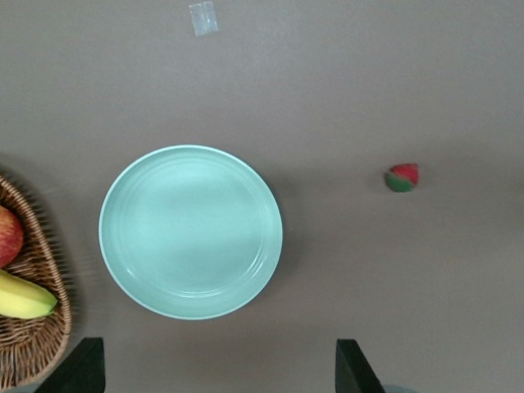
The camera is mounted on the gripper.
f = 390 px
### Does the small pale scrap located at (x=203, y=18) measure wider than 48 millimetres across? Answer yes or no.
No.

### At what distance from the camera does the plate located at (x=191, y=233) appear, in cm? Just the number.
44

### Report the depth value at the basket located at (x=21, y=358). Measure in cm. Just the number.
46

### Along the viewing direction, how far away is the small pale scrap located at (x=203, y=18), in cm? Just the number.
40

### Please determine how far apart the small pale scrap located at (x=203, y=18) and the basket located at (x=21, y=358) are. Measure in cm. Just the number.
44

